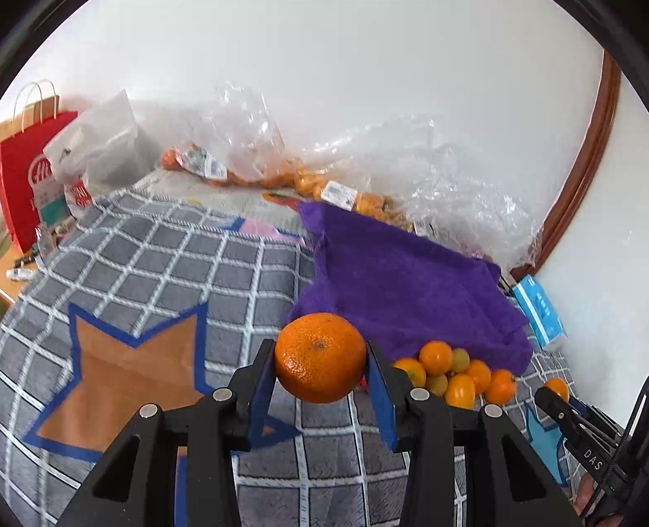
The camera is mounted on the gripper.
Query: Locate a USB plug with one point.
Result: I can't see the USB plug here.
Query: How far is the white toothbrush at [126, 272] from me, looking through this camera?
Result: I don't see a white toothbrush.
Query: Determine whether the spot at pixel [306, 407] is positioned farther from the camera than the purple towel at [407, 280]. (yes/no)
Result: no
